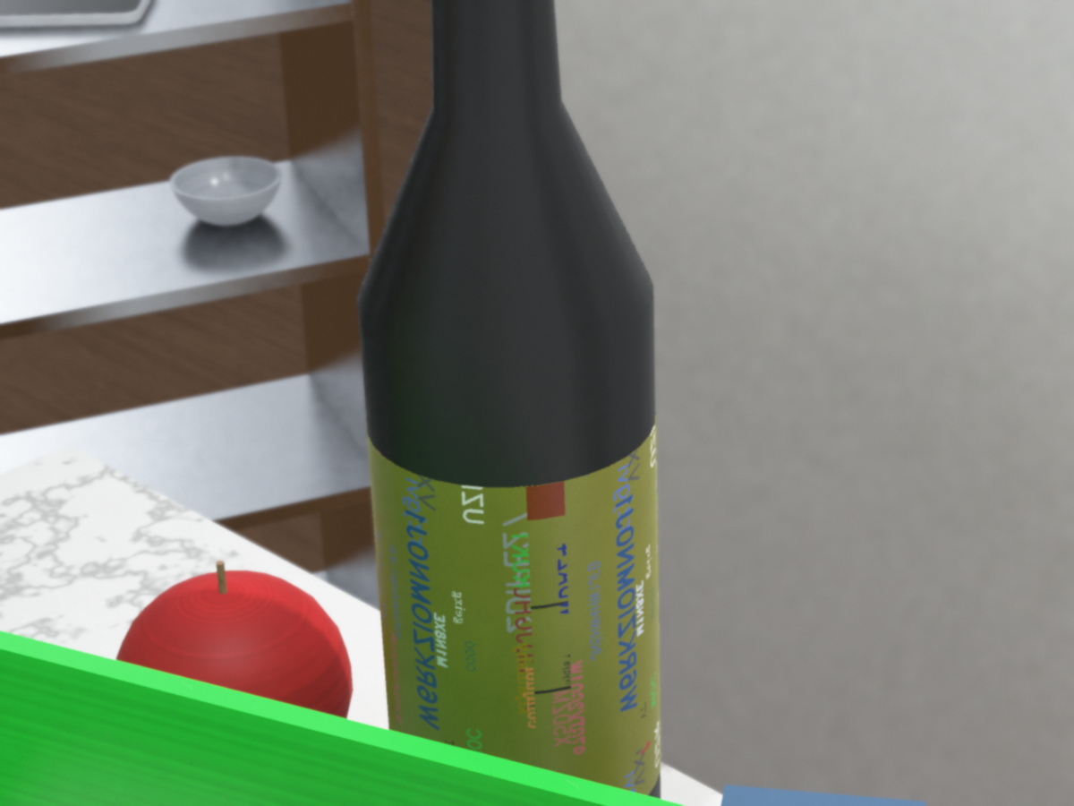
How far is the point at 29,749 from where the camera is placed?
62.6 cm

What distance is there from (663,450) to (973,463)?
0.556 ft

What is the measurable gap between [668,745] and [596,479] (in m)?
0.544

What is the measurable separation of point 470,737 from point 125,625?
23.0cm

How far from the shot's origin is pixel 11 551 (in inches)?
35.41

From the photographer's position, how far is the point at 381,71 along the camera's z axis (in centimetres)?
372.2

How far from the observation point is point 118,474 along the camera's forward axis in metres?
0.948

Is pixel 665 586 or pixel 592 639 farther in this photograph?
pixel 665 586

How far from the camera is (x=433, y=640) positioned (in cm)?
64.9

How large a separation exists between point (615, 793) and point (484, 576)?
9.6cm

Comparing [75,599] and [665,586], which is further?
[665,586]

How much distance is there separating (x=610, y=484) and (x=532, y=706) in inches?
2.55

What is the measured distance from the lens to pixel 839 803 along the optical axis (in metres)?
0.660

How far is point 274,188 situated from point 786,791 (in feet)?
3.827

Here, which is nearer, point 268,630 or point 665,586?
point 268,630

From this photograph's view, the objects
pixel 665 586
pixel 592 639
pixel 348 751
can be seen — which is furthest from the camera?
pixel 665 586

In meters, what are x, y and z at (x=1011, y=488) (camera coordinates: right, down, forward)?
(0.180, 0.032, 0.944)

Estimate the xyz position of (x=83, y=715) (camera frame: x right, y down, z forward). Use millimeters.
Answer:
(-111, 77, 612)

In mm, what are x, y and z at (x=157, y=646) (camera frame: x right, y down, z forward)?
(-111, 71, 730)

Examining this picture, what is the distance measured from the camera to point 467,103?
1.967ft

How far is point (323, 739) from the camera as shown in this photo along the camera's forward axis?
57.8 cm

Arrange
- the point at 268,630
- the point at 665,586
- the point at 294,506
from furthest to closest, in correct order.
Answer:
the point at 294,506 > the point at 665,586 > the point at 268,630

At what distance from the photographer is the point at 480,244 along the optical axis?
603mm
